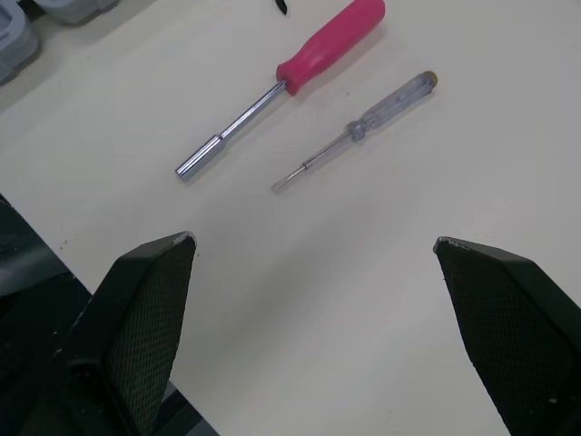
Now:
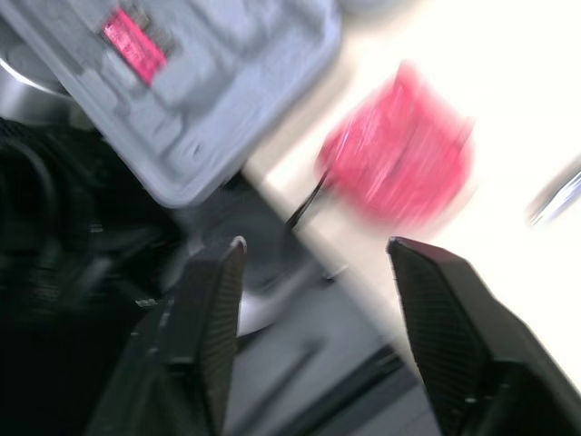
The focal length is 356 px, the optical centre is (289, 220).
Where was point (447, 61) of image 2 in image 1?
[120, 66]
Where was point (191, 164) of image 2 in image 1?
out of view
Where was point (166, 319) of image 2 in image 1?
on the gripper
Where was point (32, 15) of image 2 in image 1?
out of view
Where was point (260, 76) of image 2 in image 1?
out of view
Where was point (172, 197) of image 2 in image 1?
out of view
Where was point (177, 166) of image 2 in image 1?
out of view
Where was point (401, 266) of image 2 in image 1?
on the gripper
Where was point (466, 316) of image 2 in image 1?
on the gripper
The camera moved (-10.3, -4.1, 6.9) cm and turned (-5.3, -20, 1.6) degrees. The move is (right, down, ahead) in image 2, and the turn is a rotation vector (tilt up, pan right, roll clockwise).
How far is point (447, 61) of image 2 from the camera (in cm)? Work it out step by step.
Match in image 1: (120, 66)
Lens distortion: small
Corrected for the turn = (120, 66) rotated by (5.3, 20, -1.6) degrees = (247, 45)
Parallax in x = 247 - 447 = -200 px
Pixels from centre = 247 - 289 = -42 px
Depth = (focal length × move right - pixels from centre × move ahead) / parallax = (356 × (-10.3) - (-42) × 6.9) / (-200) = (-3666.8 - (-289.8)) / (-200) = -3377 / (-200) = 16.9 cm
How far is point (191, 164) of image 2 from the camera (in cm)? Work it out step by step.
Match in image 1: out of view, so can't triangulate
Estimated depth ≈ 18.2 cm
